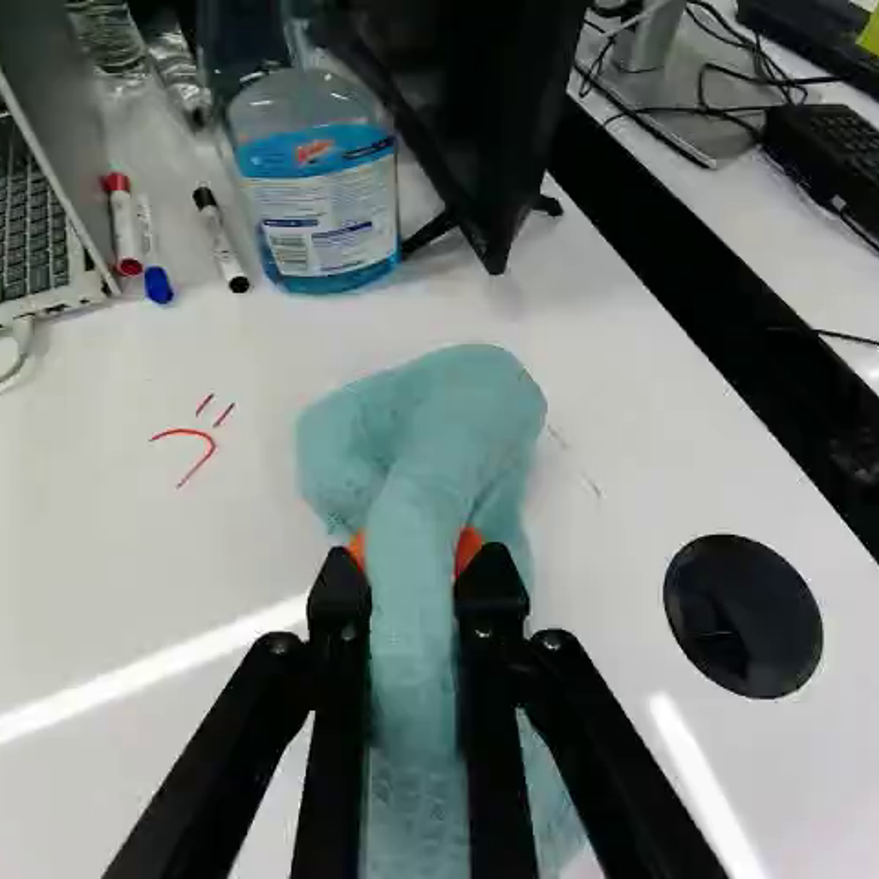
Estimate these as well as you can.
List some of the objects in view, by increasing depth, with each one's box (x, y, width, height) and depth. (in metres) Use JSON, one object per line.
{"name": "black monitor", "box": [311, 0, 277, 275], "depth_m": 0.250}
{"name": "clear plastic bottle", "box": [227, 68, 172, 225], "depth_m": 0.255}
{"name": "whiteboard marker", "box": [134, 192, 40, 112], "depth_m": 0.340}
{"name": "whiteboard marker", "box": [103, 172, 40, 105], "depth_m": 0.354}
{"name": "whiteboard marker", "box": [192, 185, 59, 108], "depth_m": 0.379}
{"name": "clear plastic bottle", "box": [66, 0, 82, 82], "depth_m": 0.431}
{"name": "silver monitor stand", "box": [593, 0, 189, 168], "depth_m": 0.456}

